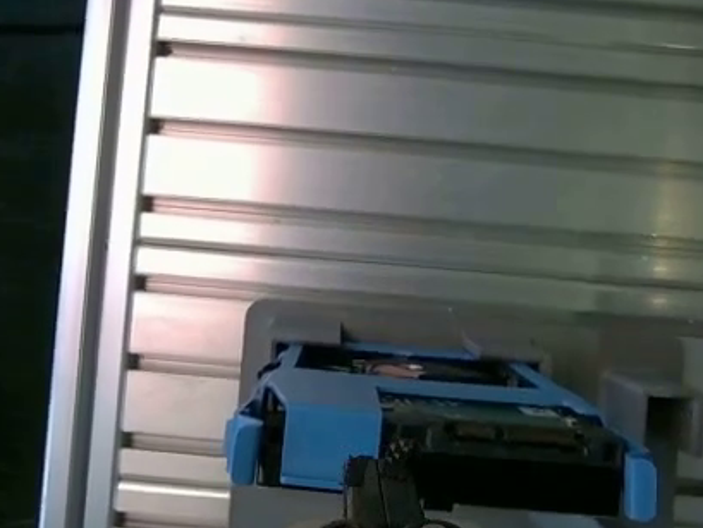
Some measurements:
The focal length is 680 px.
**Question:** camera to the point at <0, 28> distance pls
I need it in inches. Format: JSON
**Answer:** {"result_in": 44.2}

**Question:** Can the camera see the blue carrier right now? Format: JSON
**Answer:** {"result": true}

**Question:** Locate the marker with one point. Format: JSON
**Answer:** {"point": null}

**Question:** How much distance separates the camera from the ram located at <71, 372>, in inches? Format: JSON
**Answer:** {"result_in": null}

